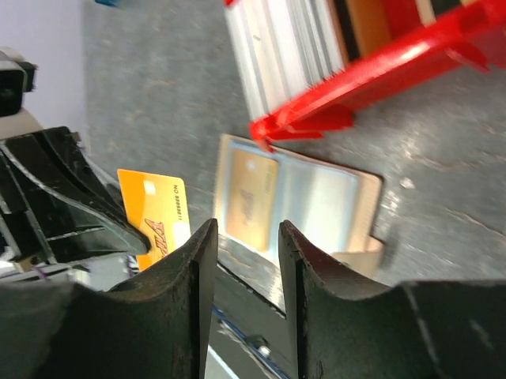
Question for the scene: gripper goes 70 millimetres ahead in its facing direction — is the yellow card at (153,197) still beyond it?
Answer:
No
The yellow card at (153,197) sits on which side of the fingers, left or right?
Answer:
Left
